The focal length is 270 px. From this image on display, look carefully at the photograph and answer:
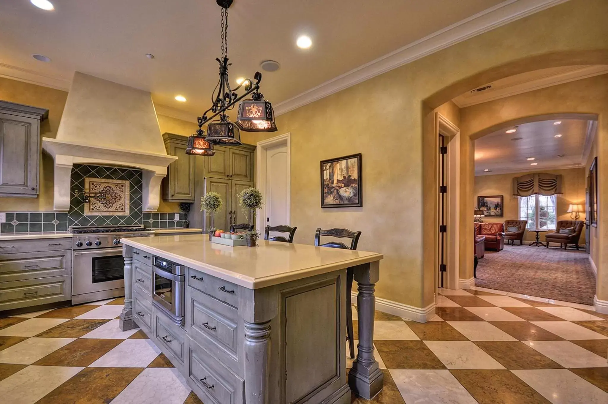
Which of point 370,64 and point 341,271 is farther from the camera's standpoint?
point 370,64

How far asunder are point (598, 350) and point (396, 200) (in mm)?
2035

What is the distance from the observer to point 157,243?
2309mm

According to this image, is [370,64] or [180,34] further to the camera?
[370,64]

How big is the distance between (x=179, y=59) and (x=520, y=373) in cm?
433

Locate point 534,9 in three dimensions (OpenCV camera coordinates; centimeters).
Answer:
(186, -155, 218)

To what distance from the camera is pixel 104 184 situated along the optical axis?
4031 mm

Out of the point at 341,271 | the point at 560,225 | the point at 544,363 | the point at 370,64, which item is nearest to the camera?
the point at 341,271

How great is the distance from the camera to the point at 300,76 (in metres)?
3.59

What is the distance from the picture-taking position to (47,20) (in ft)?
8.23

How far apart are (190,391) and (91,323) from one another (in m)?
1.79

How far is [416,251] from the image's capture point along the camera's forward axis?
288cm

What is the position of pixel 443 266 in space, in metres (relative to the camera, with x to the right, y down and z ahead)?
(2.09, 0.97, 4.05)

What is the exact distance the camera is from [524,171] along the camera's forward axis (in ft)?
34.8

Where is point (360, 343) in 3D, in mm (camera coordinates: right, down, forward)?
(358, 895, 1713)

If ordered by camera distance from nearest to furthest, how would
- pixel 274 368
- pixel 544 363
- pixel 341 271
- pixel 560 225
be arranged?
pixel 274 368 < pixel 341 271 < pixel 544 363 < pixel 560 225

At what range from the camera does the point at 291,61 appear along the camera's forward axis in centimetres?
320

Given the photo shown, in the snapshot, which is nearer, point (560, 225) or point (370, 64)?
point (370, 64)

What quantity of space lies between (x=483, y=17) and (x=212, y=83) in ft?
10.4

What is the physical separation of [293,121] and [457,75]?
2.40 m

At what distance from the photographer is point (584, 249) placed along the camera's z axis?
28.9 feet

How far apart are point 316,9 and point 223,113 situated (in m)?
1.22

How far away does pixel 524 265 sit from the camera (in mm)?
6086
